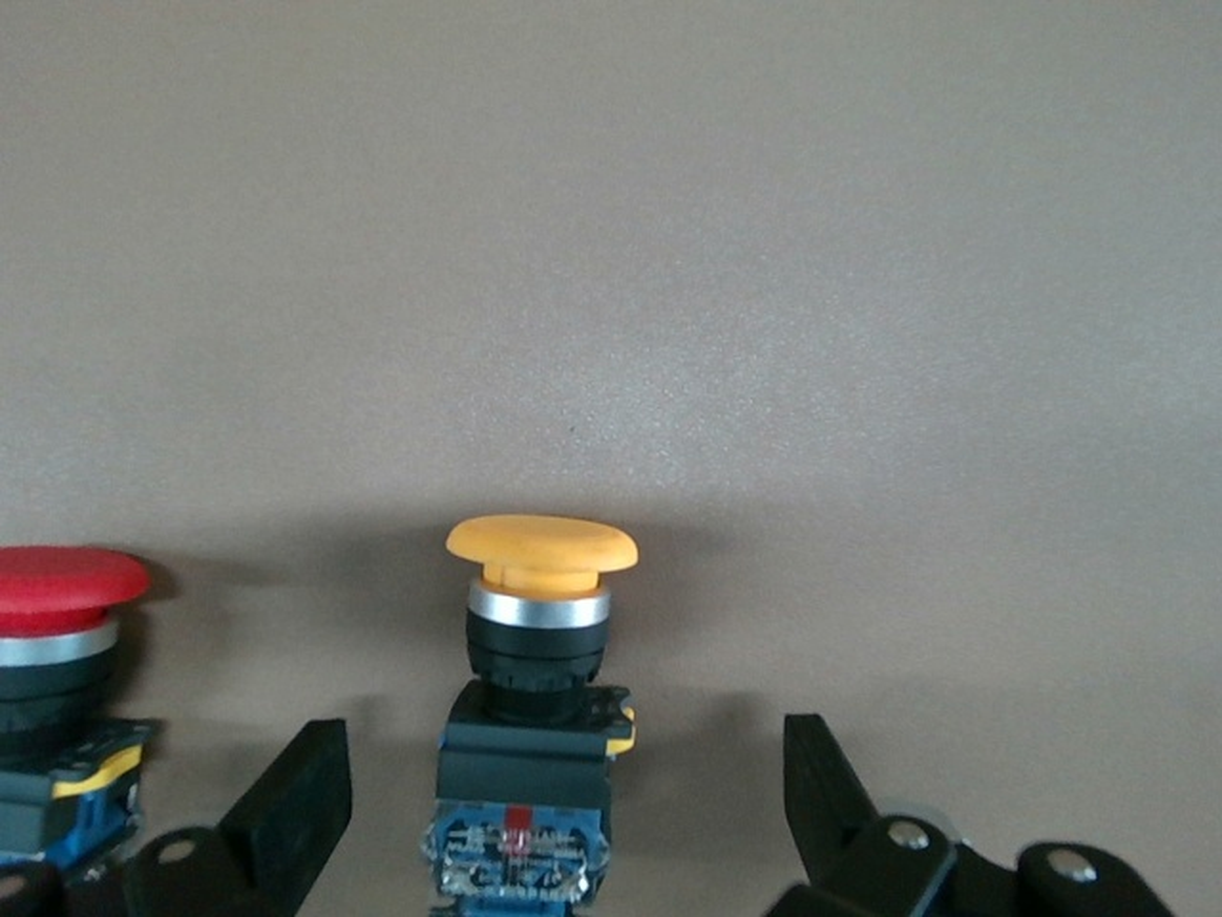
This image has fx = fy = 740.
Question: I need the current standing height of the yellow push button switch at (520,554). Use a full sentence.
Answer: The yellow push button switch at (520,554) rises 2.1 cm from the table.

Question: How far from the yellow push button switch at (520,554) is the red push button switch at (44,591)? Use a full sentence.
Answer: The red push button switch at (44,591) and the yellow push button switch at (520,554) are 9.8 cm apart.

